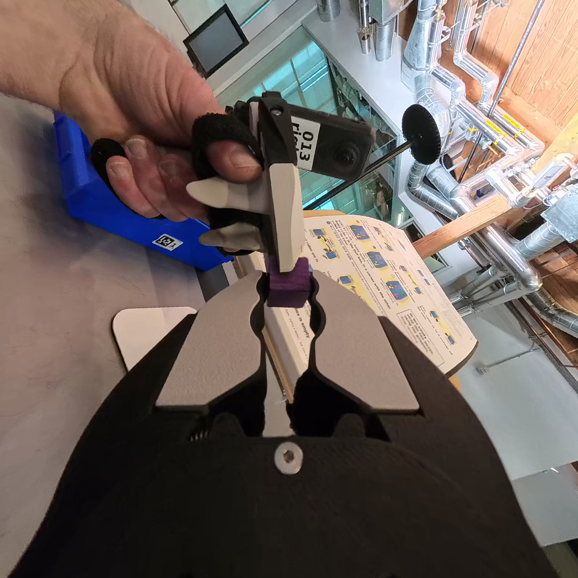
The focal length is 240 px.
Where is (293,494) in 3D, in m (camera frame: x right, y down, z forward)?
(0.001, 0.038, 0.044)

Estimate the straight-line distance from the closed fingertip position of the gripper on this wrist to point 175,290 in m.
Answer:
0.33

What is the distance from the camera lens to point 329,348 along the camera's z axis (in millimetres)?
80

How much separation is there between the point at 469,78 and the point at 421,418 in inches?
160.42

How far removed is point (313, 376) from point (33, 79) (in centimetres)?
22.0

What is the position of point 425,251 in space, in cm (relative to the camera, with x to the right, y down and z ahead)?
(142.2, -39.3, 252.6)

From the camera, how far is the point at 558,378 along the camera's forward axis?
3.36 m

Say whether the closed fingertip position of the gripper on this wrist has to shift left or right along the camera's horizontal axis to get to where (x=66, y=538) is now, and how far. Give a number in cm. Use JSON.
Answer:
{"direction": "left", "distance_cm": 3.8}

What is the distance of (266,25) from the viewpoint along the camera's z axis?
12.872ft

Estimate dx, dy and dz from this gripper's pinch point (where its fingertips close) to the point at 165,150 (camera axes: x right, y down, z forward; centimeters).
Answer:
(-7.9, -8.1, 1.1)

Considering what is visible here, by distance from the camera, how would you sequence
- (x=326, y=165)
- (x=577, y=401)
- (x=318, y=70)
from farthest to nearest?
(x=318, y=70), (x=577, y=401), (x=326, y=165)

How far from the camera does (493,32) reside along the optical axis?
2.48m

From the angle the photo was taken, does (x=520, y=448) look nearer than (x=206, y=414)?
No

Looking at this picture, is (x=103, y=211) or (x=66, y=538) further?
(x=103, y=211)

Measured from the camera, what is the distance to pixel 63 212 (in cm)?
30.0

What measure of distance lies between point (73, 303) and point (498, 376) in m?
4.91

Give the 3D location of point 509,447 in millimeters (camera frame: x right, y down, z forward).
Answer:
(3099, 2223, 3408)

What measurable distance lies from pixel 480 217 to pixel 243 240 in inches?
119.94

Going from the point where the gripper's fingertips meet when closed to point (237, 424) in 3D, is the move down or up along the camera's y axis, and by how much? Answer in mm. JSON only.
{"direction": "down", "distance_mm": 41}

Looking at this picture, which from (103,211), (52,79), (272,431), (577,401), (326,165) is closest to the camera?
(52,79)

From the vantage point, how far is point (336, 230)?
1.283ft

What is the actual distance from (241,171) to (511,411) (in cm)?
498.5

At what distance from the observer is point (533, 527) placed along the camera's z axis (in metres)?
4.39

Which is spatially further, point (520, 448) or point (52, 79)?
point (520, 448)

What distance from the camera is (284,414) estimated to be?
0.53 meters

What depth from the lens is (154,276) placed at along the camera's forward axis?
0.39m

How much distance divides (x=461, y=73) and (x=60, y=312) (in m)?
4.16
